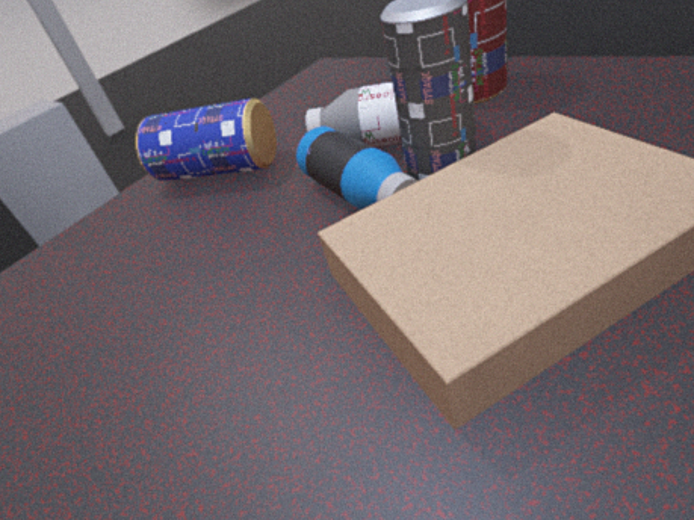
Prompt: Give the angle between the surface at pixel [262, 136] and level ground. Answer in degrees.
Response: 90

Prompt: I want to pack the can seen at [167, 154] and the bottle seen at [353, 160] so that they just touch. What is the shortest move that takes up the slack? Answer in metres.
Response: 0.05

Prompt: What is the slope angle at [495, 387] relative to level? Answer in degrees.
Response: 90

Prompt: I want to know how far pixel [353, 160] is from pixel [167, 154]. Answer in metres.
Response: 0.20

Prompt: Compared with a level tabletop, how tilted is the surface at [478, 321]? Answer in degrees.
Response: 0

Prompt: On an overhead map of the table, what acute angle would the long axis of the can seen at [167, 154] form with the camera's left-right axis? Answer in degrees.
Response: 9

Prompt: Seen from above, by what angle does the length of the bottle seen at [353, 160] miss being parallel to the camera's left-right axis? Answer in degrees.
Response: 55

